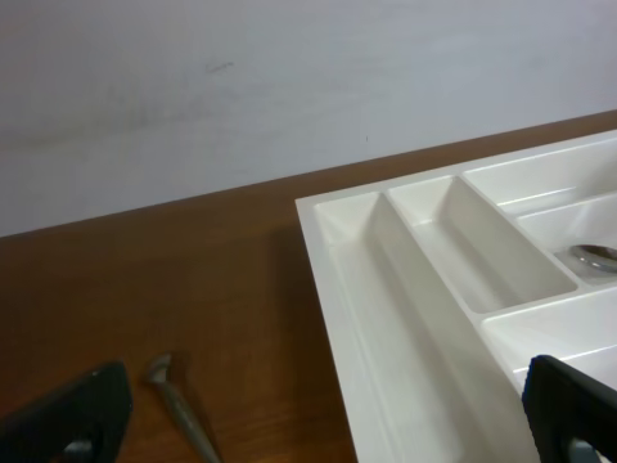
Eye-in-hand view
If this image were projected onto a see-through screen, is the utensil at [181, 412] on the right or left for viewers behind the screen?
right
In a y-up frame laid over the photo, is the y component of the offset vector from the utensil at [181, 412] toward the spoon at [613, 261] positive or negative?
positive
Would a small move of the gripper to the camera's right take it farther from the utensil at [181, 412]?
yes
